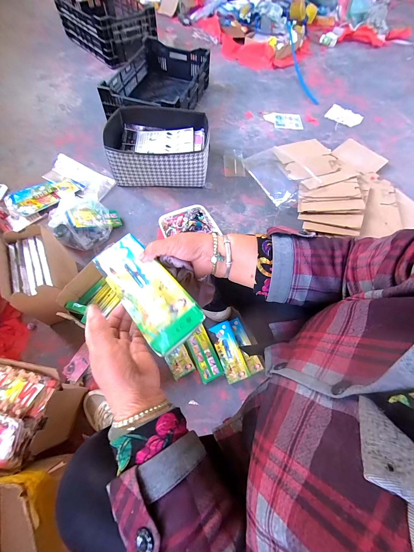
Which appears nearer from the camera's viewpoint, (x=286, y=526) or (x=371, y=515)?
(x=371, y=515)

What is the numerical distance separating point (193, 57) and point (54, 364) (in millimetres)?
1858

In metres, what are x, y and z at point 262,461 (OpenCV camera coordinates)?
(0.051, 0.170, 0.216)

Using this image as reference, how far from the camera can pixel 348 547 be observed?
0.424ft

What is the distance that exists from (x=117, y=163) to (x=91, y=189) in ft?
0.66

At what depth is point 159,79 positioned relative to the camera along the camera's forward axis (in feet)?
5.27

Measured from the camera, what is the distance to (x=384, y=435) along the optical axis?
13.2 cm

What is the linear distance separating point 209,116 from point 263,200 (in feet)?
2.30

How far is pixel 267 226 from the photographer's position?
103.2cm

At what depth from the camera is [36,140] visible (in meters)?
1.27

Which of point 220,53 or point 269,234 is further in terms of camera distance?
point 220,53

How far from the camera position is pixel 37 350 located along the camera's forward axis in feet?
2.50

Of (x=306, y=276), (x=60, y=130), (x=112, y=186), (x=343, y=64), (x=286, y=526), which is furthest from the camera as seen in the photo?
(x=343, y=64)

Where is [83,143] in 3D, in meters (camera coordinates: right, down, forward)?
(-0.642, -0.685, 1.220)

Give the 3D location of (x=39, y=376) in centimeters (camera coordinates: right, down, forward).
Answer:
(-38.3, 22.9, 53.6)

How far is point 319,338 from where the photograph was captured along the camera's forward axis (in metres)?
0.25

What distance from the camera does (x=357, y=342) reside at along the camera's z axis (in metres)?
0.21

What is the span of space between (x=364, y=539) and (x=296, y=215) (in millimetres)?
1072

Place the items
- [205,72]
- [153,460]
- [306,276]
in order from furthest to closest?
[205,72]
[306,276]
[153,460]

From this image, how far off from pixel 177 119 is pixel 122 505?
135.2cm

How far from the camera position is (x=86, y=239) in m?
0.92

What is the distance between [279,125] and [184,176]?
77.5 centimetres

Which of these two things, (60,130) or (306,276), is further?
(60,130)
